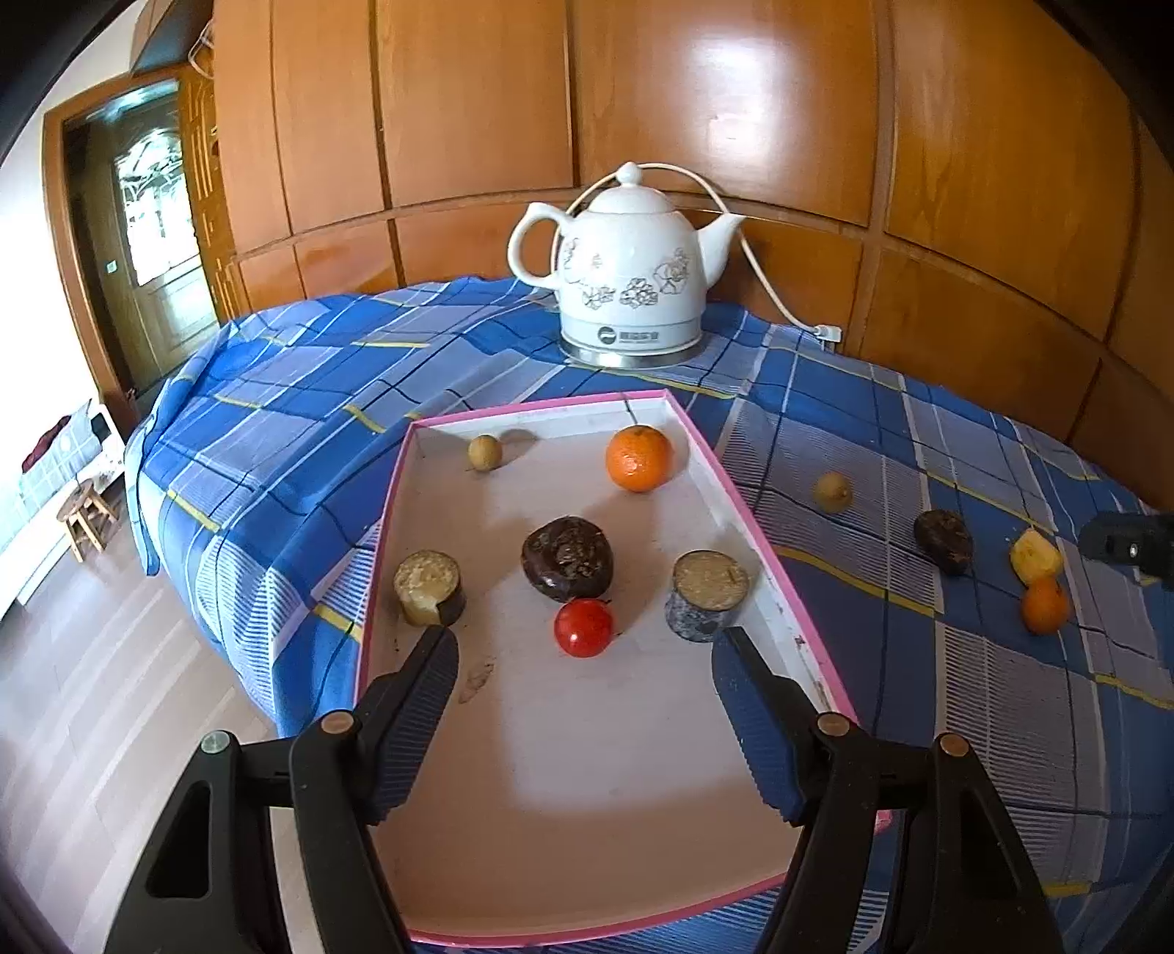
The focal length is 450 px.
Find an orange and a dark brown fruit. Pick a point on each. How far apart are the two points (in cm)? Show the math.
Orange: at (637, 452), depth ≈ 26.1 cm
Dark brown fruit: at (564, 555), depth ≈ 20.9 cm
Difference in the image plane ≈ 6.8 cm
Depth difference = 26.1 - 20.9 = 5.2 cm
Straight-line distance = sqrt(difference in the image plane^2 + depth difference^2) = sqrt(6.8^2 + 5.2^2) = 8.6 cm
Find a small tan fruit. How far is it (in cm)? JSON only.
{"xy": [483, 448], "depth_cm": 28.7}
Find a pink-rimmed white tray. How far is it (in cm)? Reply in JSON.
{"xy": [585, 800], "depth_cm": 14.9}
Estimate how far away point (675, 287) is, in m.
0.365
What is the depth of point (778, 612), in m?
0.192
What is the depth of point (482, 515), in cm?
26.8
